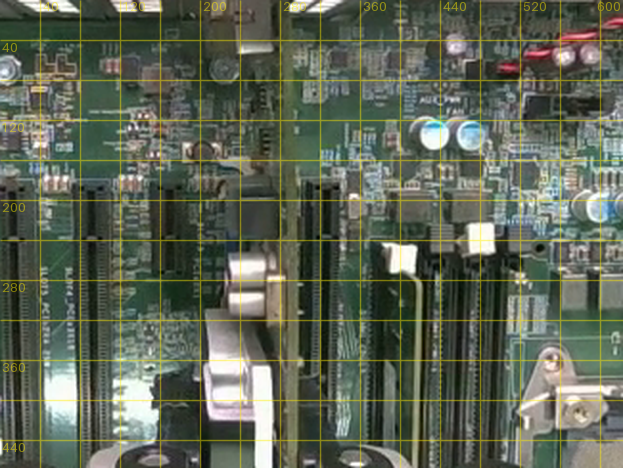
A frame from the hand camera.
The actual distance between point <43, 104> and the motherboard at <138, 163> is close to 3.0 centimetres.
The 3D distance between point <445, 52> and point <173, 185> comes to 8.2 centimetres.
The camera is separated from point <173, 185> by 20.0 centimetres.
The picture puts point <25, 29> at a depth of 18.9 centimetres.
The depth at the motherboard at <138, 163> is 20.0 centimetres.
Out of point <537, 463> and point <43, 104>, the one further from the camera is point <537, 463>.
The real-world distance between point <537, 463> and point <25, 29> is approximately 18.8 centimetres.
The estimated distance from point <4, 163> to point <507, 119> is 13.8 centimetres.
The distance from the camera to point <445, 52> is 20.7 centimetres.
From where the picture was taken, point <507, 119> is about 21.6 centimetres away.
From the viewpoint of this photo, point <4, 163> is 19.3 centimetres away.
